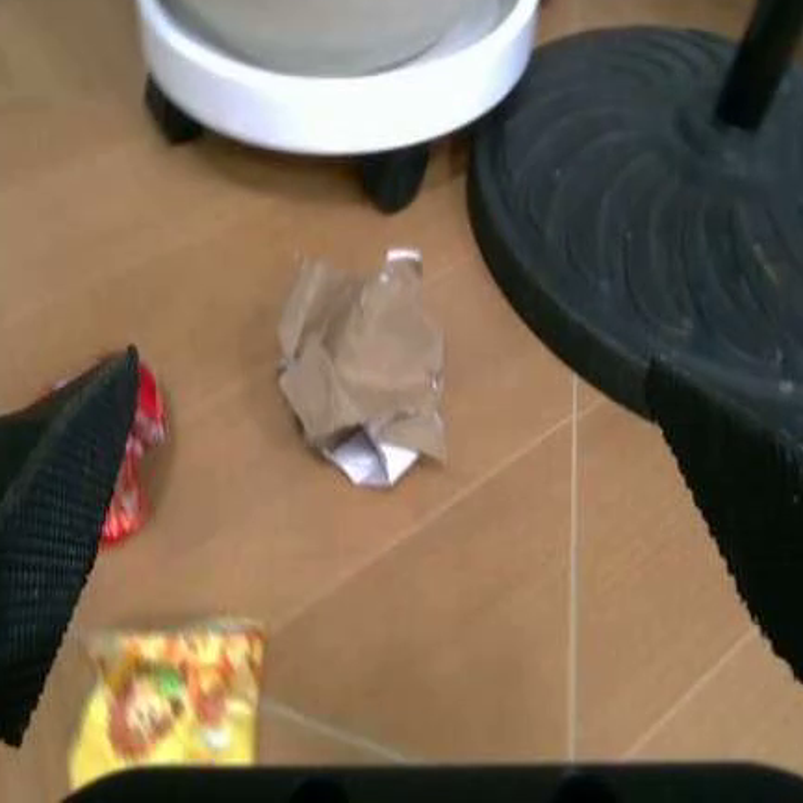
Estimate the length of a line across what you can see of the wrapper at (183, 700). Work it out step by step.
Real span: about 9.3 cm
Edges: (82, 710), (261, 693)
Span in pixels = sqrt((261 - 82)^2 + (710 - 693)^2) = 180 px
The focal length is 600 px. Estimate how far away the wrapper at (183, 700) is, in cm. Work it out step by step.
Distance = focal length * real span / span in pixels = 600 * 9.3 / 180 = 31.0 cm
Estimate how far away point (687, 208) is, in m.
0.46
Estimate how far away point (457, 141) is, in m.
0.60
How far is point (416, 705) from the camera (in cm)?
33.9
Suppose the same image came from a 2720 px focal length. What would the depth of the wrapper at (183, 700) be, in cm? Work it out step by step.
Distance = focal length * real span / span in pixels = 2720 * 9.3 / 180 = 140.5 cm
